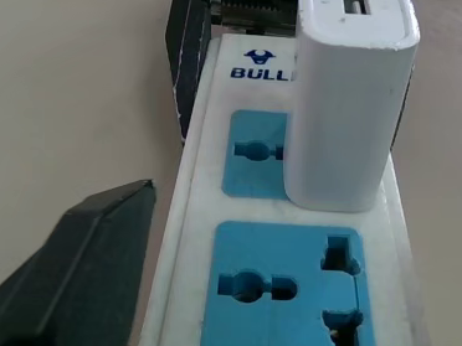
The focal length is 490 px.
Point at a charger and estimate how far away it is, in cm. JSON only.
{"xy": [352, 84], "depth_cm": 8.7}
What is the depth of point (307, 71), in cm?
8.8
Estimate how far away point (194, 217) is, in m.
0.10
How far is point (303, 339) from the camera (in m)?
0.09
